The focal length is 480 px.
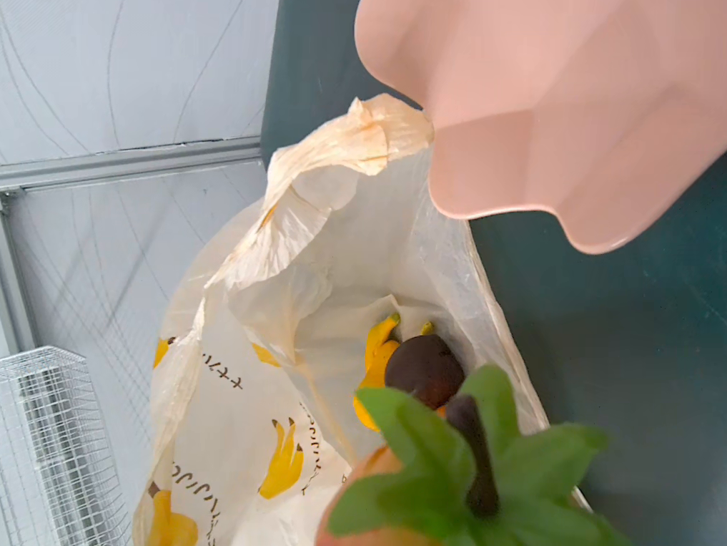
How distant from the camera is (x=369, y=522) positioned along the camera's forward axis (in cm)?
6.6

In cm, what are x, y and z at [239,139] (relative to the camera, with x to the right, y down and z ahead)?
(-20.1, -21.3, 90.0)

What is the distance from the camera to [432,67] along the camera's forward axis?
0.797 ft

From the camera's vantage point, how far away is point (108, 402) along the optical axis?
2.569 ft

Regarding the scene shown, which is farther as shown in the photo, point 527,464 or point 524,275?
point 524,275

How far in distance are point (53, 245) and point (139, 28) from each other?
36.4 cm

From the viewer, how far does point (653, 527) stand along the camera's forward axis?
215 millimetres

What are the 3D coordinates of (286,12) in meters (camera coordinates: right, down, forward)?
(-0.081, -0.279, 0.602)

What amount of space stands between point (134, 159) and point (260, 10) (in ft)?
1.128

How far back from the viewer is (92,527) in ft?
2.395

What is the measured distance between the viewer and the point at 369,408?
83 mm

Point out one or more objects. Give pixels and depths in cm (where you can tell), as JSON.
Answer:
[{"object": "pale pink scalloped dish", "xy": [630, 48], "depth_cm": 16.6}, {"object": "plastic bag", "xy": [244, 434], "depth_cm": 32.2}, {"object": "yellow banana", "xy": [377, 352]}, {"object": "dark brown fruit", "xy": [422, 372], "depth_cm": 35.3}]

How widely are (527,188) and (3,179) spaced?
844 mm

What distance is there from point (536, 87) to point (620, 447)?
0.567 ft

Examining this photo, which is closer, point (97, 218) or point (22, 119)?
point (22, 119)

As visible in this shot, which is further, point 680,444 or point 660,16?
point 680,444

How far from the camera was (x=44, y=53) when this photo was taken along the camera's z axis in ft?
2.088

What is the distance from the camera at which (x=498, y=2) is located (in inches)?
8.85
